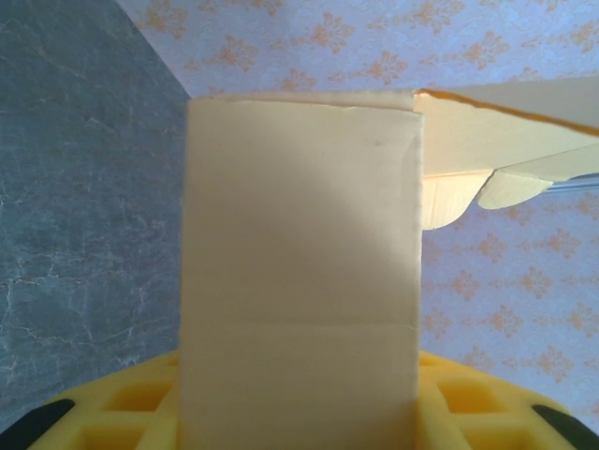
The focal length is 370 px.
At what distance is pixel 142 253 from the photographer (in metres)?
0.415

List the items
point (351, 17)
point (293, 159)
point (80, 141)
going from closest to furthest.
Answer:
point (293, 159), point (80, 141), point (351, 17)

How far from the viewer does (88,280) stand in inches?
13.33

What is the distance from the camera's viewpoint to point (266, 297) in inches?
2.39

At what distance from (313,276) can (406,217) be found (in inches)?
0.72

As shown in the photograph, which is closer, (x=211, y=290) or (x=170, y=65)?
(x=211, y=290)

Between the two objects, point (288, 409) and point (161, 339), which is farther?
point (161, 339)

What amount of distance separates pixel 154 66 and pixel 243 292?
48.9 cm

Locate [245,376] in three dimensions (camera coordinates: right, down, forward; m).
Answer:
(-0.008, 0.025, 0.061)

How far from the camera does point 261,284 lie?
61mm

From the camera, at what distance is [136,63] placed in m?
0.429

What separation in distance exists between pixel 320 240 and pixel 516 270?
74.8cm

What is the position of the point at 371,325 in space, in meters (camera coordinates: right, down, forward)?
(0.013, 0.017, 0.061)

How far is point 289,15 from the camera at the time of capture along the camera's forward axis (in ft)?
1.401

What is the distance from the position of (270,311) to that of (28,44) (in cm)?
35.8

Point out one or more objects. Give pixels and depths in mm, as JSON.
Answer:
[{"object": "tall side panel", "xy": [299, 262], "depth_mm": 61}]

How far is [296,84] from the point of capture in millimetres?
530

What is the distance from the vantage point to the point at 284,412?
6.2 centimetres
